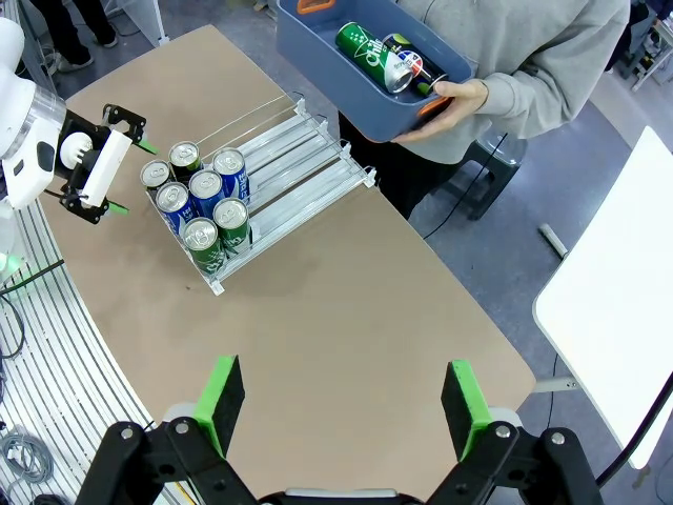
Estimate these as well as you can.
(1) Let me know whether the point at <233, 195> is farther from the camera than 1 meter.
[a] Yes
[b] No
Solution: [b] No
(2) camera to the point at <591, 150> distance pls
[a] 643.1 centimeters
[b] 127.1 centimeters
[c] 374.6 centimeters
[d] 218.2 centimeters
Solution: [d] 218.2 centimeters
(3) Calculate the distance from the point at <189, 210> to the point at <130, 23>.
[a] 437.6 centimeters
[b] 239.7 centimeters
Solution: [b] 239.7 centimeters
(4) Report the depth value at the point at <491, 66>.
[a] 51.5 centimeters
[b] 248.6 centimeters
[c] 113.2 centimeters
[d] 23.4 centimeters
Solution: [a] 51.5 centimeters
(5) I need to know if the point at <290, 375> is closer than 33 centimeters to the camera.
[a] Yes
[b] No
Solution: [b] No
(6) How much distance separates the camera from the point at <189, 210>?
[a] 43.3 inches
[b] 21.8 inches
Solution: [b] 21.8 inches
